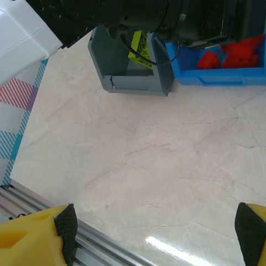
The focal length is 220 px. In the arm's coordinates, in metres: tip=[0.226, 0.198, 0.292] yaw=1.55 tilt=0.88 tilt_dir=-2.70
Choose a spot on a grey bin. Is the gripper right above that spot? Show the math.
Grey bin: pixel (132, 82)
Spot straight below the gripper: (244, 205)
Gap right in the picture: about -0.166 m
Gap up in the picture: about 0.226 m
Picture right, in the arm's axes = (cos(yaw), sin(yaw)) = (cos(1.55), sin(1.55)) = (0.021, 1.000)
Picture up, in the arm's axes = (-sin(yaw), cos(yaw)) = (-1.000, 0.021)
Move = gap right * picture right + gap up * picture up = -0.166 * (0.021, 1.000) + 0.226 * (-1.000, 0.021) = (-0.229, -0.161) m
New position = tip + move = (0.226, 0.198) + (-0.229, -0.161) = (-0.003, 0.037) m
Distance to move = sqrt((-0.229)^2 + (-0.161)^2) = 0.280 m
Lined up (within 0.02 m)? 0.280 >= 0.02, so no
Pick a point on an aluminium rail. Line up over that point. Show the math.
Aluminium rail: pixel (91, 239)
Spot straight below the gripper: (244, 205)
Gap right in the picture: about -0.315 m
Gap up in the picture: about -0.071 m
Picture right, in the arm's axes = (cos(yaw), sin(yaw)) = (cos(1.55), sin(1.55)) = (0.021, 1.000)
Picture up, in the arm's axes = (-sin(yaw), cos(yaw)) = (-1.000, 0.021)
Move = gap right * picture right + gap up * picture up = -0.315 * (0.021, 1.000) + (-0.071) * (-1.000, 0.021) = (0.064, -0.316) m
New position = tip + move = (0.226, 0.198) + (0.064, -0.316) = (0.290, -0.118) m
Distance to move = sqrt(0.064^2 + (-0.316)^2) = 0.322 m
Lined up already (within 0.02 m)? 0.322 >= 0.02, so no
